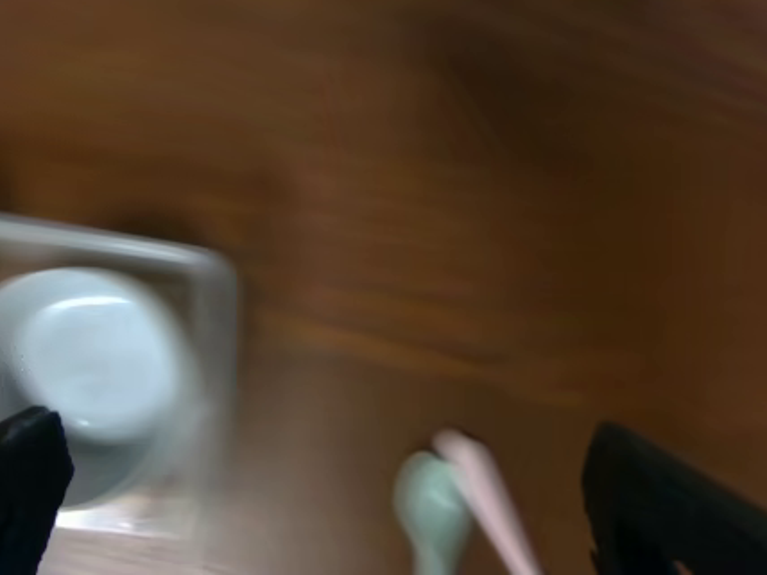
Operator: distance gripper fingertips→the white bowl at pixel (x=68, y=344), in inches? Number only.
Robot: 10.9
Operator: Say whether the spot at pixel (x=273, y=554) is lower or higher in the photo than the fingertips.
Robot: lower
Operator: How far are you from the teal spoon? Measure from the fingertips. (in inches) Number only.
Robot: 11.5
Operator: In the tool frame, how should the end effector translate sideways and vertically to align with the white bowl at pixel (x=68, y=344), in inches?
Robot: left by 5.6; down by 4.5
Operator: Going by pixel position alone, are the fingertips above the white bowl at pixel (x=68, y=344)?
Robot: no
